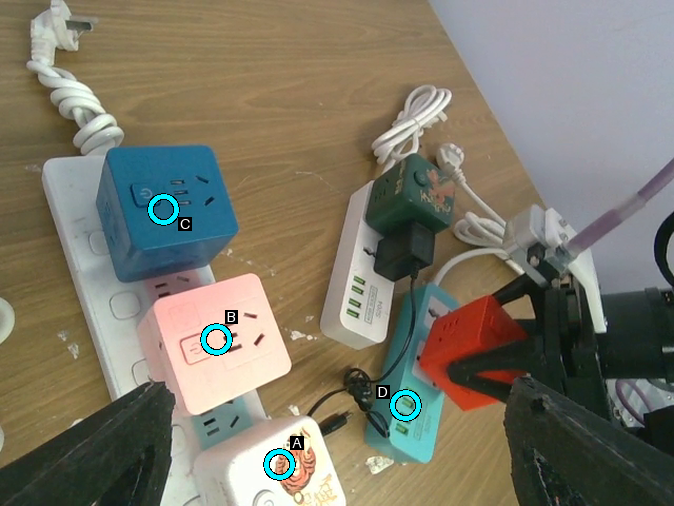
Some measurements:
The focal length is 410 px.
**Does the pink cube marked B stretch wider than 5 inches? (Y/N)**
N.

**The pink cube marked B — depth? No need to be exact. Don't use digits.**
Eight inches.

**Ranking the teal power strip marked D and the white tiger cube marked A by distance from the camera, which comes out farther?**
The teal power strip.

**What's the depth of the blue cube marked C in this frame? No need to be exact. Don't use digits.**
Nine inches.

